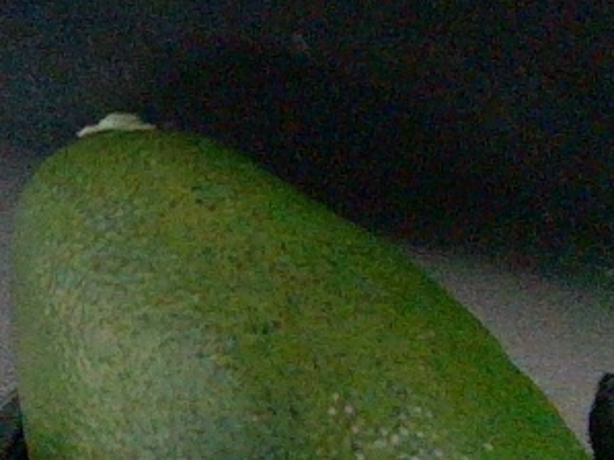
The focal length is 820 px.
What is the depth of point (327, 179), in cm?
12.3
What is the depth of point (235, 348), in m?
0.07
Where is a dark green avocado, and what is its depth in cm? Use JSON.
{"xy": [302, 434], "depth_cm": 6.6}
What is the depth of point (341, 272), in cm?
7.5
